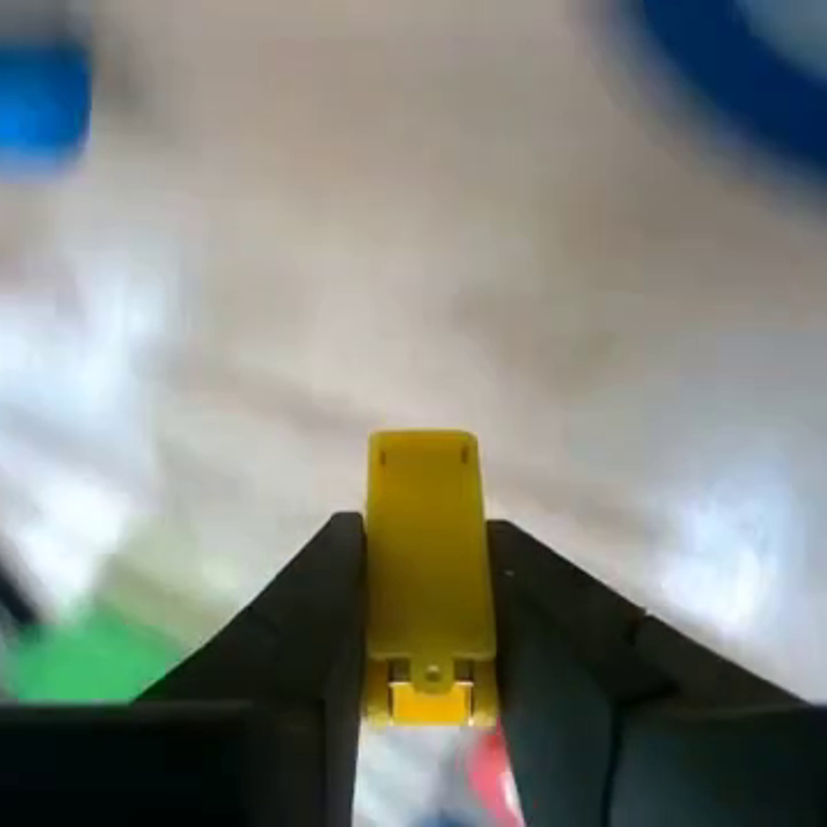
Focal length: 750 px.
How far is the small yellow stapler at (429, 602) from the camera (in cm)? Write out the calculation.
True size ≈ 3.8 cm
Opposite edges: (429, 430), (429, 724)
Apparent size = 724 - 430 = 294 px
Depth = focal length * true size / apparent size = 750 * 3.8 / 294 = 9.7 cm
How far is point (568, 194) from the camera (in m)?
0.092
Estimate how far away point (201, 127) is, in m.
0.120
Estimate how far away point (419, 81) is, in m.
0.093
